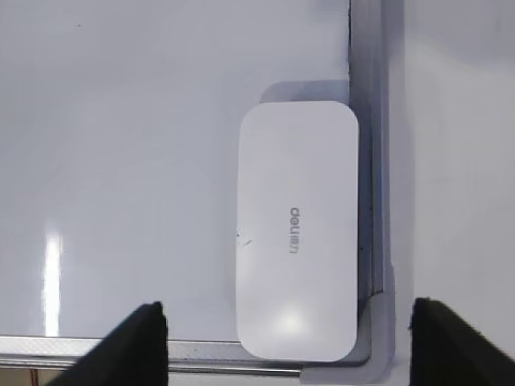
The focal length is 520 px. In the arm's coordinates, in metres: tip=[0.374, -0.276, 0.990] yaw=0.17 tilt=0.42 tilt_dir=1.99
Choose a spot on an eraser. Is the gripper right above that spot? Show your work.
Eraser: pixel (298, 228)
Spot straight below the gripper: (311, 271)
Error right in the image ≈ -0.006 m
Error up in the image ≈ 0.021 m
Image right, in the arm's axes = (cos(yaw), sin(yaw)) = (cos(0.17), sin(0.17)) = (0.986, 0.169)
Image up, in the arm's axes = (-sin(yaw), cos(yaw)) = (-0.169, 0.986)
Move = error right × image right + error up × image up = -0.006 × (0.986, 0.169) + 0.021 × (-0.169, 0.986) = (-0.009, 0.020) m
Target = tip + move = (0.374, -0.276) + (-0.009, 0.020) = (0.365, -0.256) m
Distance to move = √((-0.009)² + 0.020²) = 0.022 m
Lined up (within 0.02 m)? 0.022 ≥ 0.02, so no
